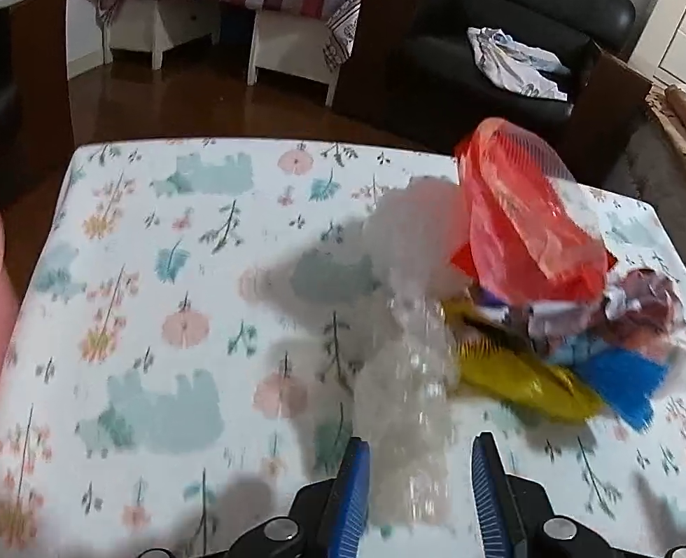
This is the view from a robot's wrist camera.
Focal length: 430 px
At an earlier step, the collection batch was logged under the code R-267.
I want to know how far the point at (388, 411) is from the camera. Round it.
14 cm
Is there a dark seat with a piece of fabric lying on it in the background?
Yes, there is.
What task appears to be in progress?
The gripper appears to be picking up or sorting crumpled plastic packaging.
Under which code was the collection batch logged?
R-267
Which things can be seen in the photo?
The photo shows a patterned table surface, clear bubbled plastic, red, yellow and blue wrappers, two gripper fingers, white furniture and a dark seat with fabric on it.
